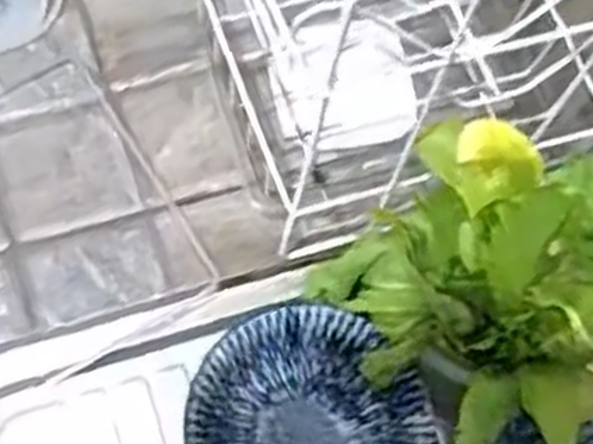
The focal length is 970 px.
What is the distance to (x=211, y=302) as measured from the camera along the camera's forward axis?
67.7 cm

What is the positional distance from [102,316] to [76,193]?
93 mm

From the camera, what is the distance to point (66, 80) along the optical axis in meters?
0.725

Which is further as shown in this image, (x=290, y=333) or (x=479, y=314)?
(x=290, y=333)

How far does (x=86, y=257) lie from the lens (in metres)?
0.677

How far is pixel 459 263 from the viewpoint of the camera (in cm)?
48.5

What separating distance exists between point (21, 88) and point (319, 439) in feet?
1.105

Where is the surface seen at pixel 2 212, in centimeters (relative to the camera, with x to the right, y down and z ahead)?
(-20.9, -0.7, 68.0)

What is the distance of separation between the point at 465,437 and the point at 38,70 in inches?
16.36

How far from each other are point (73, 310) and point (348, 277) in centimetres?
20.3

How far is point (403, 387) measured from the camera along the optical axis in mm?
600

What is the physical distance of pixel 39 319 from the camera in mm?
657

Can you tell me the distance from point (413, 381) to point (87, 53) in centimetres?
35.1

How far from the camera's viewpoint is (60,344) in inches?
25.68

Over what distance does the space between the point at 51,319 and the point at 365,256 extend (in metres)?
0.232

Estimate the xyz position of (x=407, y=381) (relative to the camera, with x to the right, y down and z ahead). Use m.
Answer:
(0.068, 0.098, 0.598)

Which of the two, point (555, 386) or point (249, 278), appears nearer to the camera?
point (555, 386)

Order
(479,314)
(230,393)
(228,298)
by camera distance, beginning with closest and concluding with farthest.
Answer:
1. (479,314)
2. (230,393)
3. (228,298)

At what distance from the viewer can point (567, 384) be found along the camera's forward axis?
1.788 feet

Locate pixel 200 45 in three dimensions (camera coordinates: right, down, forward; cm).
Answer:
(-7.3, -13.3, 73.8)

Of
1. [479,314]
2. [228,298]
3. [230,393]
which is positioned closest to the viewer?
[479,314]

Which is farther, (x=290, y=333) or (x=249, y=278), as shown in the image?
(x=249, y=278)

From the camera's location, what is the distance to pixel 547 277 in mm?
561
